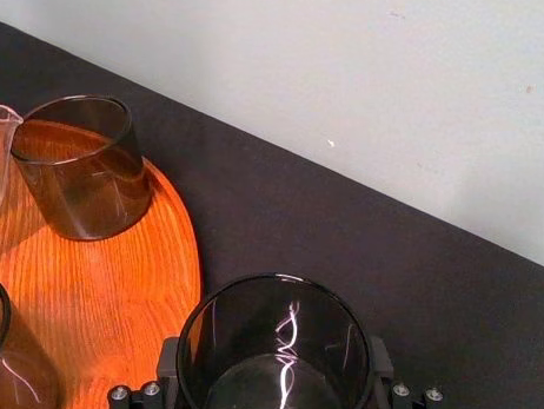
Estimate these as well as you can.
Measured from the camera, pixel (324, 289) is one hundred eighty-two millimetres away.
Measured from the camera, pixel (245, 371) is one hundred ninety-six millimetres away.
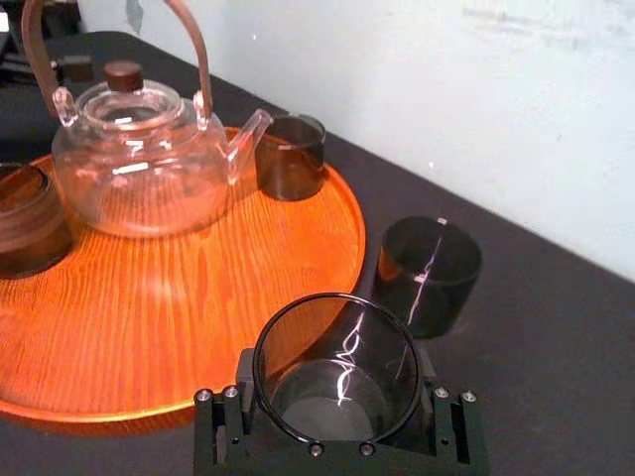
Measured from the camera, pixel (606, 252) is three hundred fifty-two millimetres away.
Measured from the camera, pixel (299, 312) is one hundred eighty-three millimetres away.
